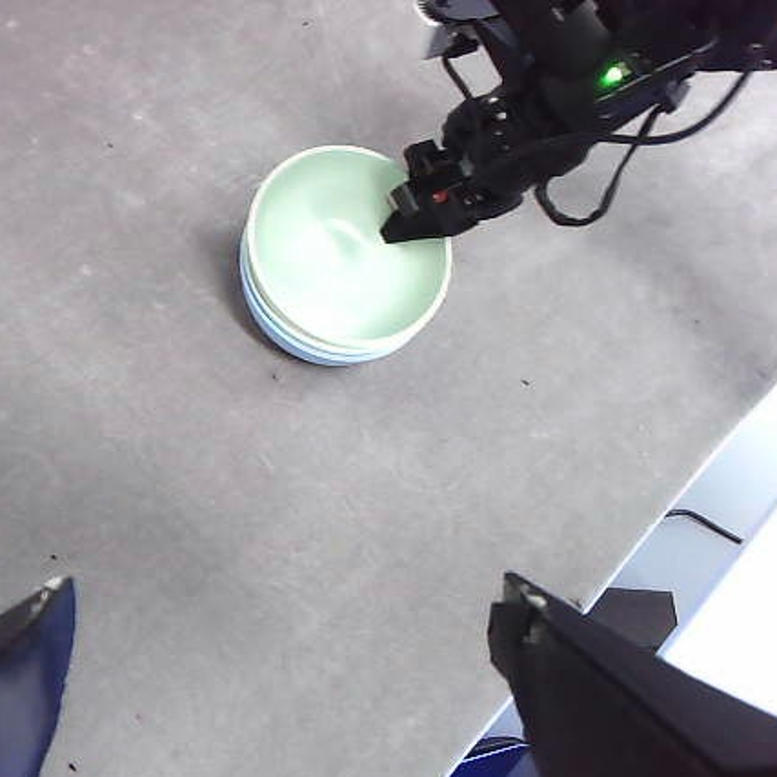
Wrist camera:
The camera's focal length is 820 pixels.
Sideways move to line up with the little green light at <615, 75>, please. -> Approximately 16.6 cm to the right.
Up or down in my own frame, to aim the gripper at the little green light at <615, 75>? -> Go up.
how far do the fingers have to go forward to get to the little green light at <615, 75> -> Something like 34.2 cm.
